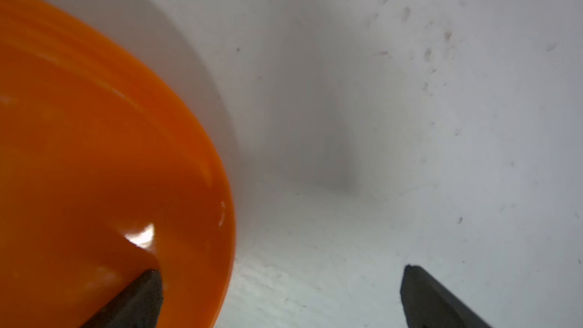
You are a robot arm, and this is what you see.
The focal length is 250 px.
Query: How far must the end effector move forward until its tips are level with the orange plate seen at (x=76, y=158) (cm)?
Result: Around 1.0cm
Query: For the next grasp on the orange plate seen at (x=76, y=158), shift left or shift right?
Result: Left
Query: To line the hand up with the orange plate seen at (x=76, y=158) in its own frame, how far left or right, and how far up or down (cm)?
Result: 6.7cm left, 4.6cm up
